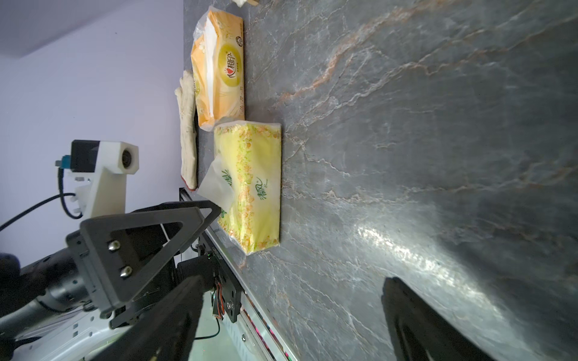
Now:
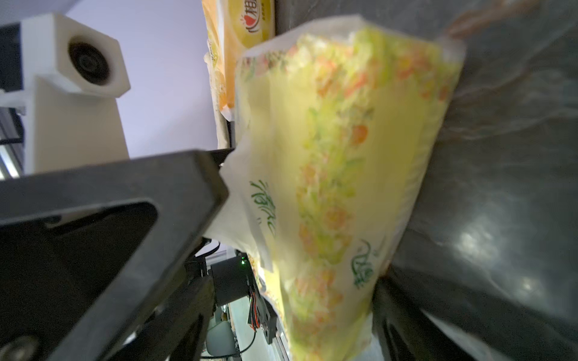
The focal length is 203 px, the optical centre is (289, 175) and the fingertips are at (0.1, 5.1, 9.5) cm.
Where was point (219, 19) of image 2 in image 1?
[208, 69]
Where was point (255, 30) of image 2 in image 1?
[232, 76]
